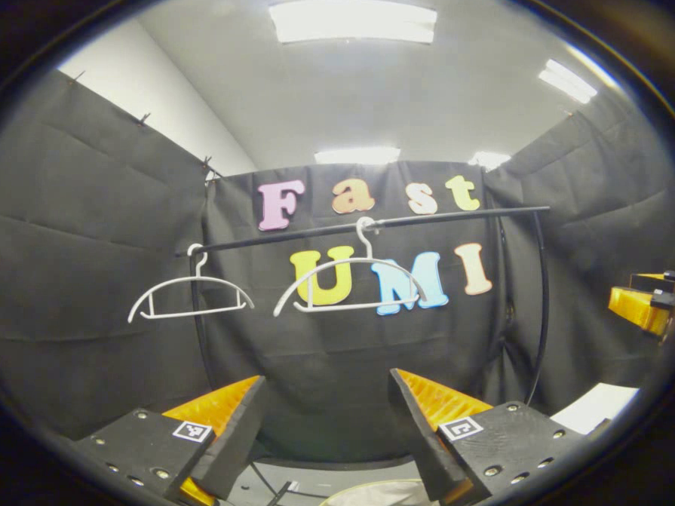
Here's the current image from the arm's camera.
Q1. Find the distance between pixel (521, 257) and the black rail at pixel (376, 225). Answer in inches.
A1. 39.8

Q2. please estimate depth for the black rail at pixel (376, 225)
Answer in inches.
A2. 20.7

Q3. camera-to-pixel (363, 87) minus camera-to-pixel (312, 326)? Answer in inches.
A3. 35.9

